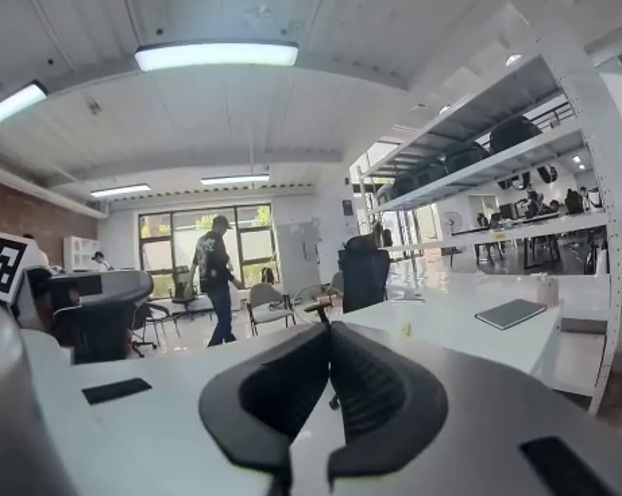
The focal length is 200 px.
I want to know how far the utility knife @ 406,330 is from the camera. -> Roughly 74.2 centimetres.
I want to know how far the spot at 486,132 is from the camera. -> Roughly 130.7 centimetres.
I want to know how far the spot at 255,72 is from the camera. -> Roughly 175.2 centimetres.
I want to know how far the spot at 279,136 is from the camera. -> Roughly 317.4 centimetres.
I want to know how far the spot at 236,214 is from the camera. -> Roughly 533.9 centimetres.
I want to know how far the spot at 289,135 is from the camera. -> Roughly 317.3 centimetres.
